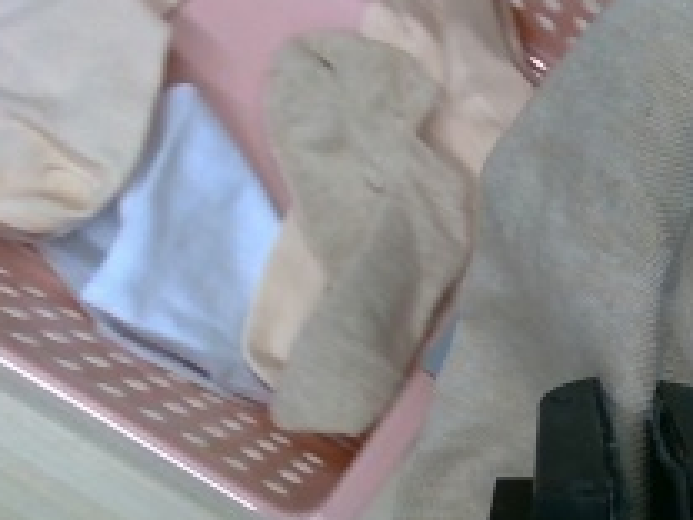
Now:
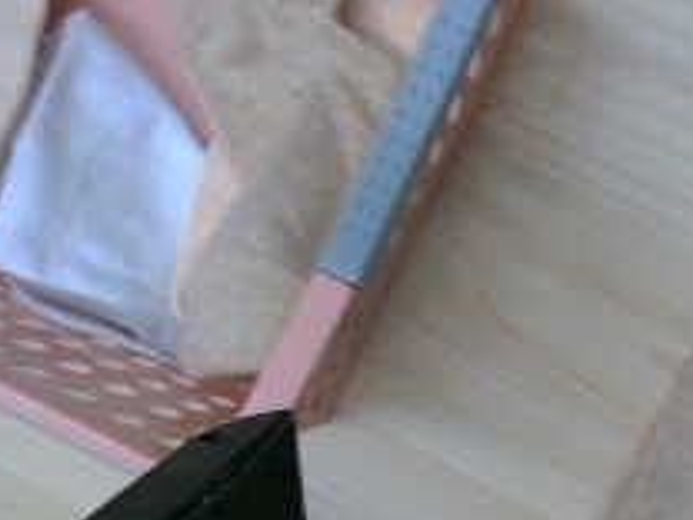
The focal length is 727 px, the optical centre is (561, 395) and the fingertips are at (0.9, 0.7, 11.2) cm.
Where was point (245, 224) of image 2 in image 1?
[346, 311]
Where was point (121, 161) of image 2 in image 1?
[210, 222]
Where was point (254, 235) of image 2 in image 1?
[353, 321]
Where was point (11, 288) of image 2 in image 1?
[94, 320]
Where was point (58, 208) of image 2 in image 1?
[158, 262]
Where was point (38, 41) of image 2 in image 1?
[153, 112]
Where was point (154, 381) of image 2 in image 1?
[229, 420]
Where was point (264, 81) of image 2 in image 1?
[341, 168]
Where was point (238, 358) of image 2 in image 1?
[332, 422]
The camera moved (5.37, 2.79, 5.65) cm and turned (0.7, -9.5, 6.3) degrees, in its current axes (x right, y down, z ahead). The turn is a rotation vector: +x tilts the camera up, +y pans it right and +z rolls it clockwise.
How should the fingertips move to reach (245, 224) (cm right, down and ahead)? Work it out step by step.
In image 1: (346, 311)
Lens distortion: small
Without the rotation = (346, 311) rotated by (-0.7, 9.5, -6.3) degrees = (465, 339)
Shift in x = 465 - 245 = 220 px
Pixels from centre = 465 - 561 = -96 px
Depth = (focal length * move right - pixels from centre * move ahead) / shift = (727 * 5.37 - (-96) * 5.65) / 220 = (3903.99 - (-542.4)) / 220 = 4446.39 / 220 = 20.2 cm
Right of the camera = (x - centre x) * depth / focal length = (245 - 561) * 20.2 / 727 = -8.8 cm
Down from the camera = (y - centre y) * depth / focal length = (224 - 395) * 20.2 / 727 = -4.8 cm
From the fingertips = (right, down, depth) - fingertips = (-8.8, -4.8, 20.2) - (0.9, 0.7, 11.2) = (-9.7, -5.5, 9.0) cm
If I closed now, would that point be between the fingertips? no
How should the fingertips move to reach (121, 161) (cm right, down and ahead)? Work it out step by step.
In image 1: (210, 222)
Lens distortion: small
Without the rotation = (210, 222) rotated by (-0.7, 9.5, -6.3) degrees = (334, 273)
Shift in x = 334 - 121 = 213 px
Pixels from centre = 334 - 561 = -227 px
Depth = (focal length * move right - pixels from centre * move ahead) / shift = (727 * 5.37 - (-227) * 5.65) / 213 = (3903.99 - (-1282.55)) / 213 = 5186.54 / 213 = 24.3 cm
Right of the camera: about -14.9 cm
Down from the camera: about -7.9 cm
From the fingertips = (right, down, depth) - fingertips = (-14.9, -7.9, 24.3) - (0.9, 0.7, 11.2) = (-15.8, -8.6, 13.1) cm
If I closed now, would that point be between the fingertips? no
